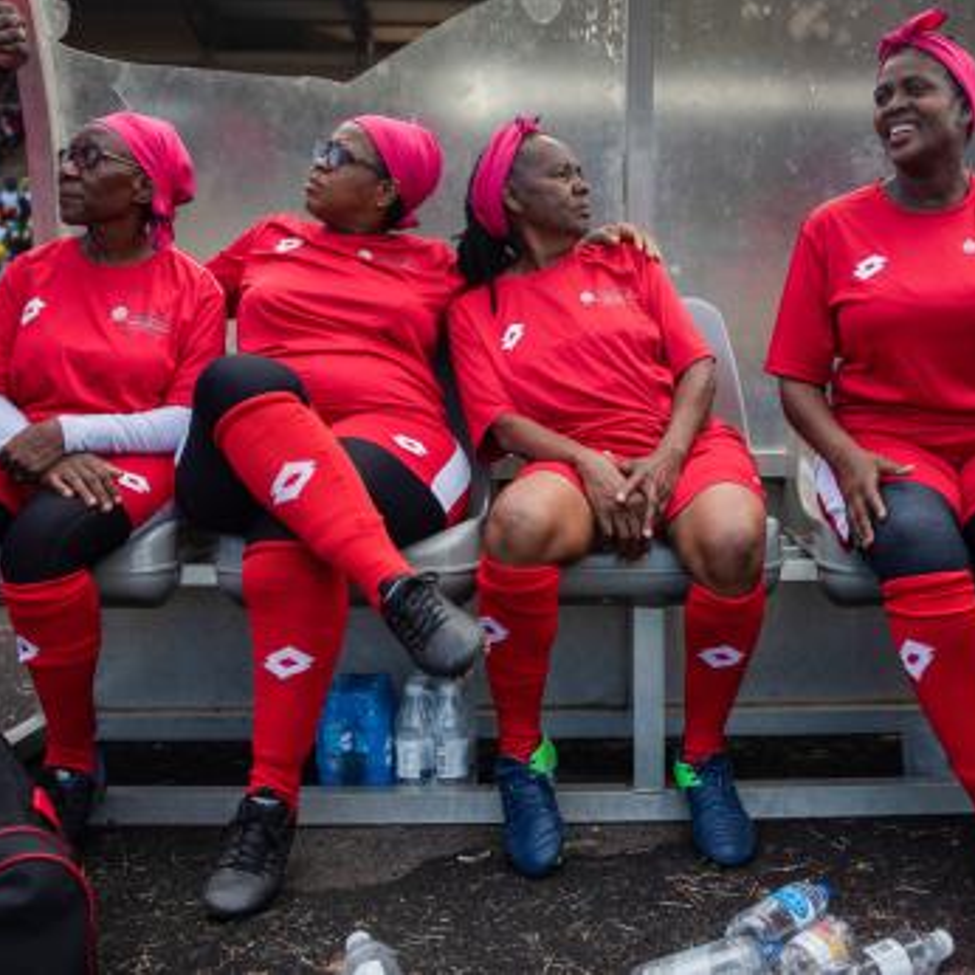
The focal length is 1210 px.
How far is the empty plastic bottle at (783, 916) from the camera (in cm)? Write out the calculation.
Edge pixels: (727, 937), (819, 879)
Real size ≈ 17.7 cm
Size in the image = √((819 − 727)² + (937 − 879)²) = 109 px
Distance = focal length × real size / size in the image = 1210 × 17.7 / 109 = 196.5 cm
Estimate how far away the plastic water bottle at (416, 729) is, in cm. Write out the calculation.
Edge pixels: (414, 674), (414, 784)
Real size ≈ 23.9 cm
Size in the image = 784 − 674 = 110 px
Distance = focal length × real size / size in the image = 1210 × 23.9 / 110 = 262.9 cm
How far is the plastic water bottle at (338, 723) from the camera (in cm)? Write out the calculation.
Edge pixels: (339, 674), (332, 786)
Real size ≈ 24.6 cm
Size in the image = √((339 − 332)² + (786 − 674)²) = 112 px
Distance = focal length × real size / size in the image = 1210 × 24.6 / 112 = 265.8 cm
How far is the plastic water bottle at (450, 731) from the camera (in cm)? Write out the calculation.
Edge pixels: (452, 680), (452, 784)
Real size ≈ 22.5 cm
Size in the image = 784 − 680 = 104 px
Distance = focal length × real size / size in the image = 1210 × 22.5 / 104 = 261.8 cm
